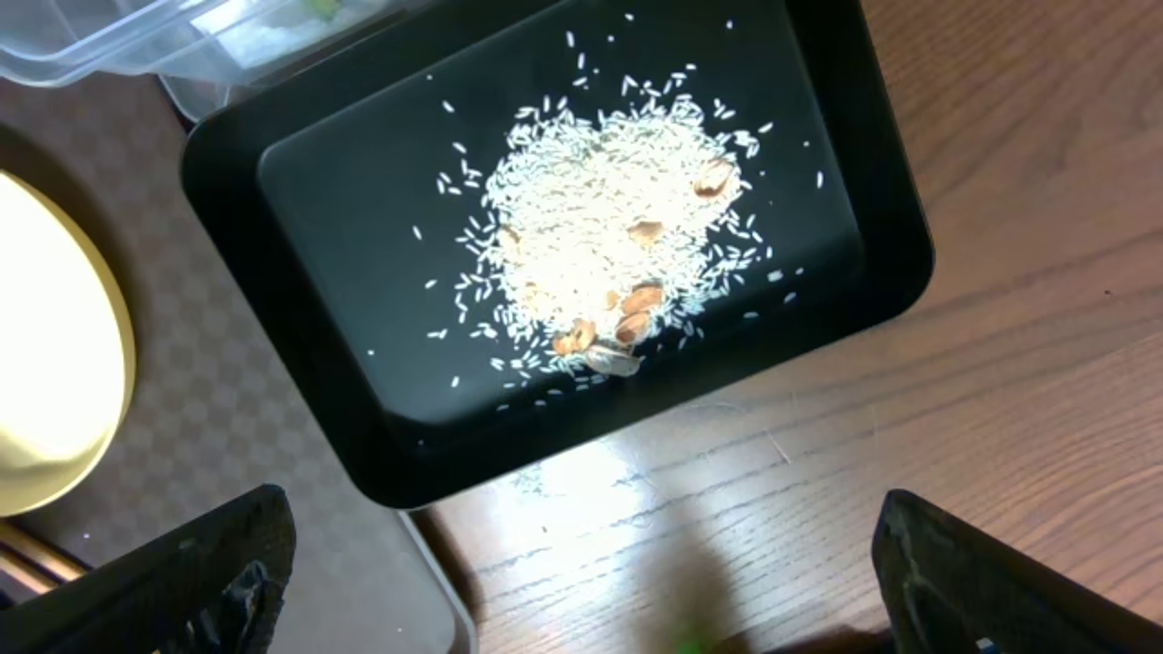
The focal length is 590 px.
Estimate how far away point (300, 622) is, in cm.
33.2
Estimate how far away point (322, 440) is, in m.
0.30
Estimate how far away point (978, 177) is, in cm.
27.0
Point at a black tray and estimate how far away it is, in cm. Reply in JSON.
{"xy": [313, 162], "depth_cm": 27.0}
